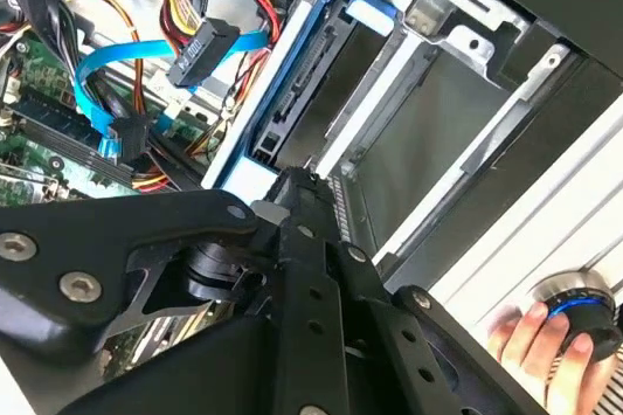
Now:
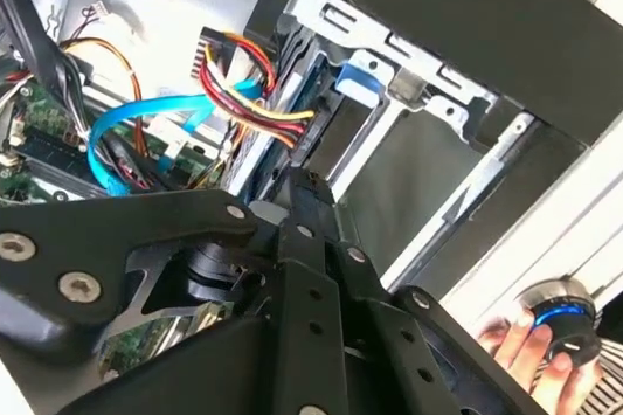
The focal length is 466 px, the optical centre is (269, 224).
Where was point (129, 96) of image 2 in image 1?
hidden
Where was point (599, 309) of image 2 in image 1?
[618, 304]
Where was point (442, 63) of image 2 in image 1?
out of view
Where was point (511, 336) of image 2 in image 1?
[522, 328]
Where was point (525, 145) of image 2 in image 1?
[558, 82]
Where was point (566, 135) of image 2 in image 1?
[606, 67]
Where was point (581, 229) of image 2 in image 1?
[602, 217]
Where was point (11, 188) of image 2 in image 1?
[5, 152]
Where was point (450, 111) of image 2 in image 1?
[474, 44]
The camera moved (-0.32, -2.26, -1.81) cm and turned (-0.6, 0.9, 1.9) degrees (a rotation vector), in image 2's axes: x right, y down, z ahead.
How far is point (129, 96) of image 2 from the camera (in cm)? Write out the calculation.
In image 1: hidden, so can't triangulate
Estimated depth ~ 33.1 cm
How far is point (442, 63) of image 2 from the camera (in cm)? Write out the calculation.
In image 1: out of view, so can't triangulate
Estimated depth ~ 15.8 cm
